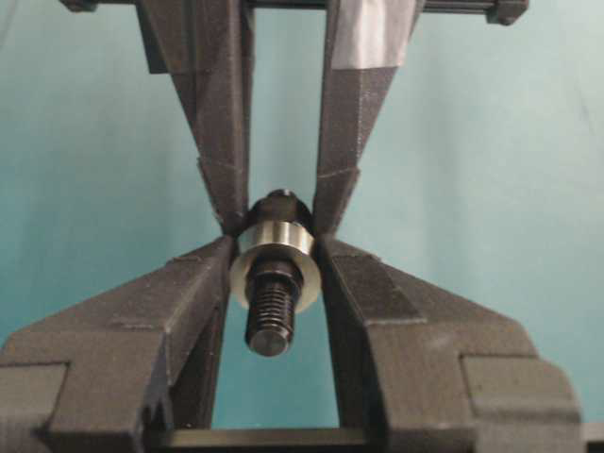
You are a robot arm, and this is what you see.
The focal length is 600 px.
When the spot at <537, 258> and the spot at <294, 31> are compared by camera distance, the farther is the spot at <294, 31>.
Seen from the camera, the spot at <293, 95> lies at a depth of 13 in.
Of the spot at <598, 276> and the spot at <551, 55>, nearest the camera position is the spot at <598, 276>.
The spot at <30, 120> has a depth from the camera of 12 in.
